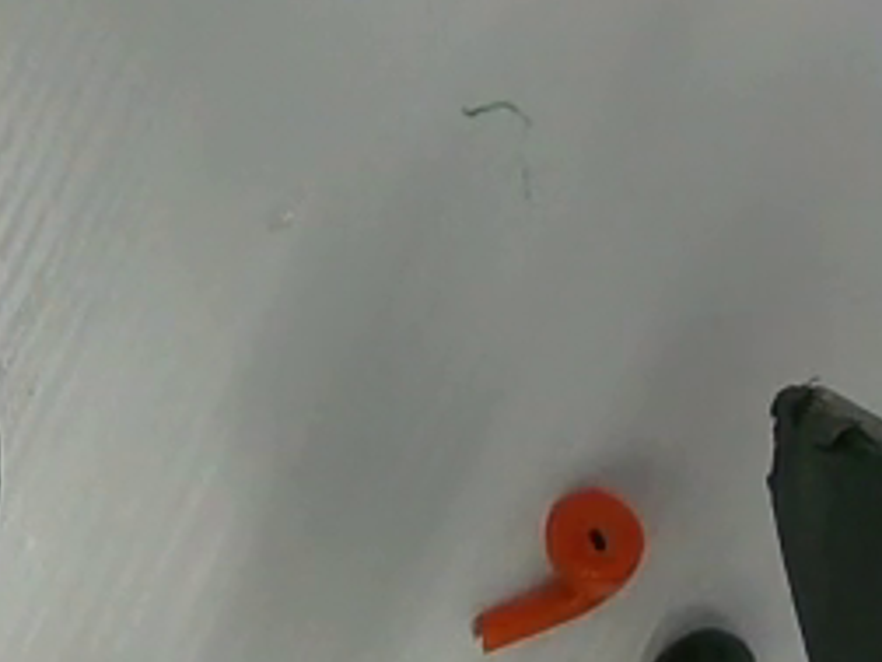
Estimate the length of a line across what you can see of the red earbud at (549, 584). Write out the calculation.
Real size ≈ 3.3 cm
Opposite edges: (484, 649), (628, 506)
Size in the image = √((628 - 484)² + (649 - 506)²) = 203 px
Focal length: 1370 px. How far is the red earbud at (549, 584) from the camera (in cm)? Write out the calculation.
Depth = focal length · real size / size in the image = 1370 · 3.3 / 203 = 22.3 cm
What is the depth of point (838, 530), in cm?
12.7
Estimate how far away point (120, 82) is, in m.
0.221
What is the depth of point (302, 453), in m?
0.222
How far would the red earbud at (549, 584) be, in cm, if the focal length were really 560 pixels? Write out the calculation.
Depth = focal length · real size / size in the image = 560 · 3.3 / 203 = 9.1 cm
